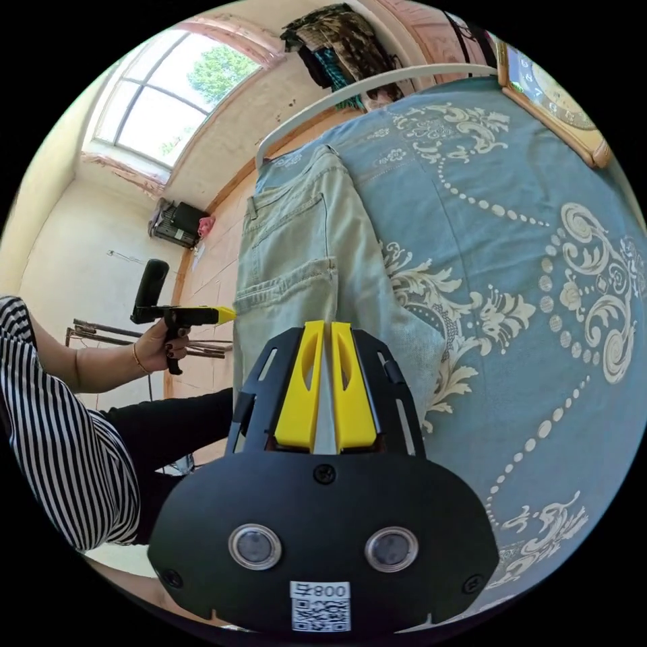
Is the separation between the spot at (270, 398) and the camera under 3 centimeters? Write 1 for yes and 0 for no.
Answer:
0
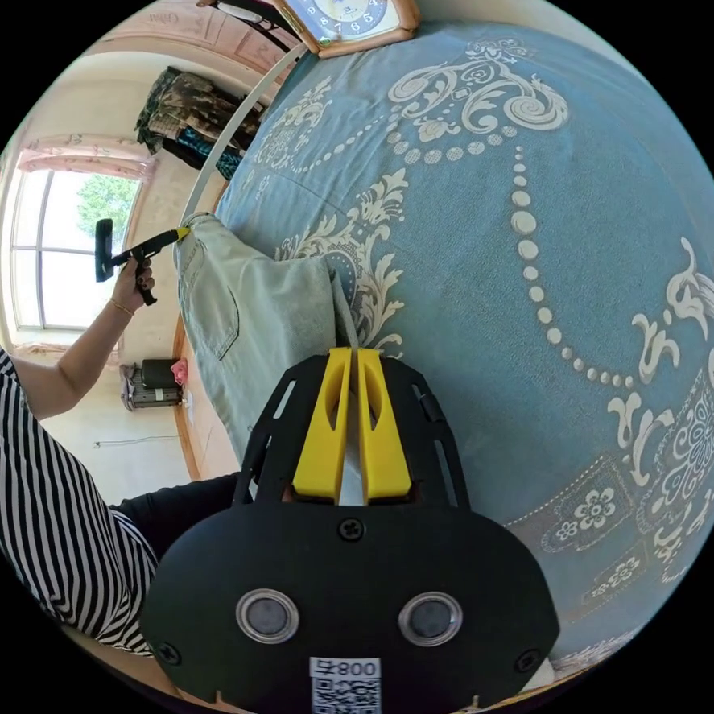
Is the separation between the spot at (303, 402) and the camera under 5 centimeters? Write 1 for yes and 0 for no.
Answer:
0
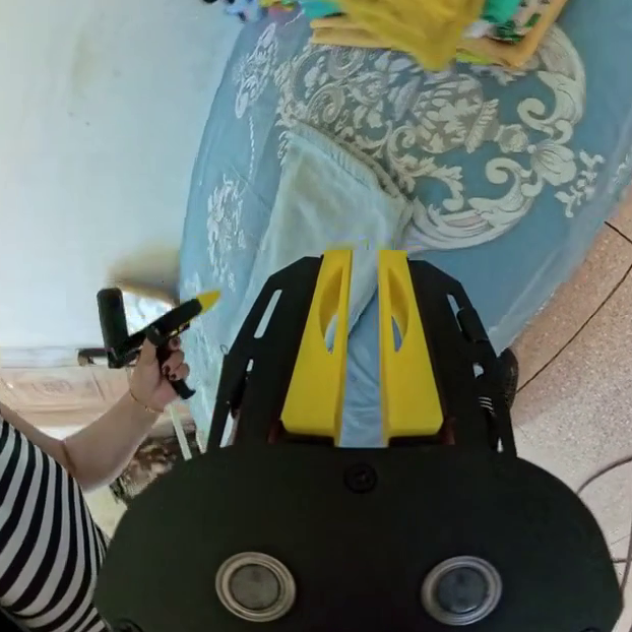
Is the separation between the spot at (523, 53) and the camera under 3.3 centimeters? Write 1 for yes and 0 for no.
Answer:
0
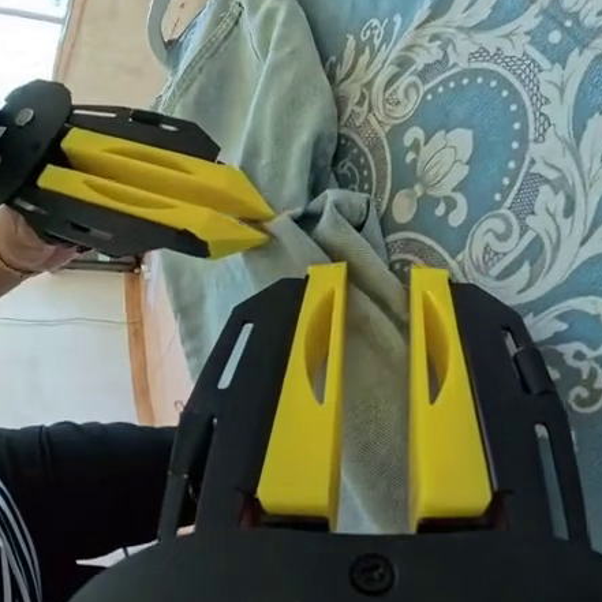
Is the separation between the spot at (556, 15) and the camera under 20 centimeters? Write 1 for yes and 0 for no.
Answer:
1
